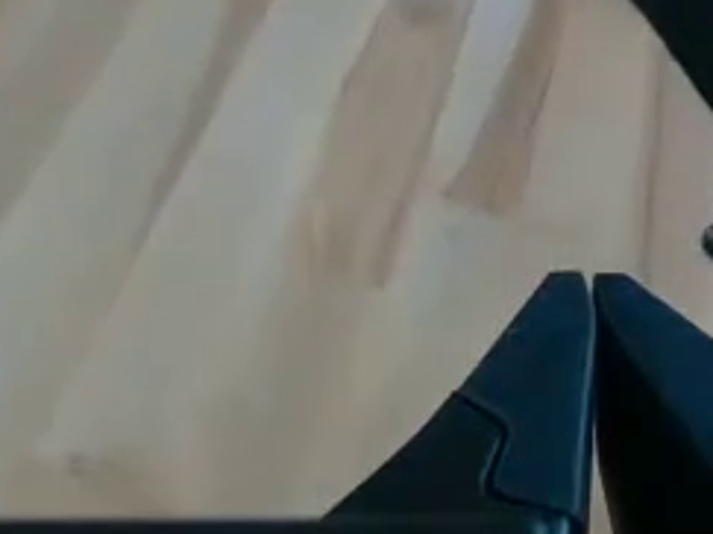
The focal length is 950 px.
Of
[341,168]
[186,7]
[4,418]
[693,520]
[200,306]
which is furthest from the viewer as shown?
[186,7]

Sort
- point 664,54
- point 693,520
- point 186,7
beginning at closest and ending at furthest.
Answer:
1. point 693,520
2. point 186,7
3. point 664,54

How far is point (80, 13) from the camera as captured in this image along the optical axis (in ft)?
1.34

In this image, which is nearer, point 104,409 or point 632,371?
point 632,371

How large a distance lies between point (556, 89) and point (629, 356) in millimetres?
366

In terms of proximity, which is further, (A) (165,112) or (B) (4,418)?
(A) (165,112)

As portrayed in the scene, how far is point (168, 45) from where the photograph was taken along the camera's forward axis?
40.7cm

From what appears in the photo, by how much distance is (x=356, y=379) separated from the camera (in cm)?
34.3

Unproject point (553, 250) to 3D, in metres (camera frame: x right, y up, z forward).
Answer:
(0.080, 0.006, 0.384)

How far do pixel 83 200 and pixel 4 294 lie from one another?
0.04 meters

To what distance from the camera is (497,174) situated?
0.40m

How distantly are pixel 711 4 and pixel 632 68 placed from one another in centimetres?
26.8

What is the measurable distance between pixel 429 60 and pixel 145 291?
165 millimetres

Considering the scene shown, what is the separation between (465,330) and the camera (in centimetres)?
36.0

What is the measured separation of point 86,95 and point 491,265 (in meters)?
0.17

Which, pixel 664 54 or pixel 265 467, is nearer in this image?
pixel 265 467

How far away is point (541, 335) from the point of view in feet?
0.28

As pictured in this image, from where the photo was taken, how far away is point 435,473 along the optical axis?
6.5 centimetres

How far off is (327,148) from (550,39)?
133 mm

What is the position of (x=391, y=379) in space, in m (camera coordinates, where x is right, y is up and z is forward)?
(0.014, -0.039, 0.345)

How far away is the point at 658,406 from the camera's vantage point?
0.245ft

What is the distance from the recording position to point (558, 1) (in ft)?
1.52

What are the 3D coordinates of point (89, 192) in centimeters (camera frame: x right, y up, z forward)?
(-9.4, 2.8, 36.6)
